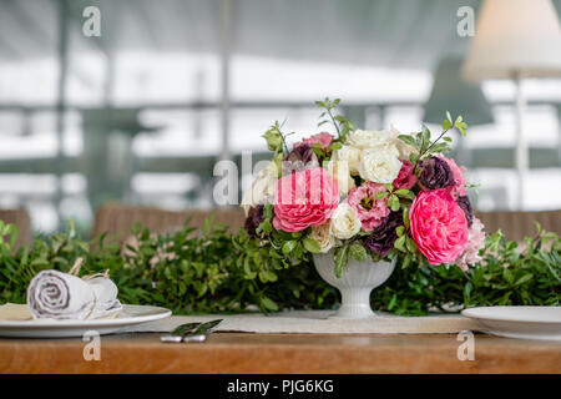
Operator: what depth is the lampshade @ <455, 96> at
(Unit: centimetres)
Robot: 444.0
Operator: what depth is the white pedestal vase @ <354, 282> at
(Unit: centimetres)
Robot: 154.3
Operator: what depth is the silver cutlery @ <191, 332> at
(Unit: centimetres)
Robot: 132.1
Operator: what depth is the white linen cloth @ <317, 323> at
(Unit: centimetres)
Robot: 145.8
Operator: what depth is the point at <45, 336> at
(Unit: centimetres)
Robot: 131.4
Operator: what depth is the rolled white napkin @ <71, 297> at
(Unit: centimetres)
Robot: 129.4
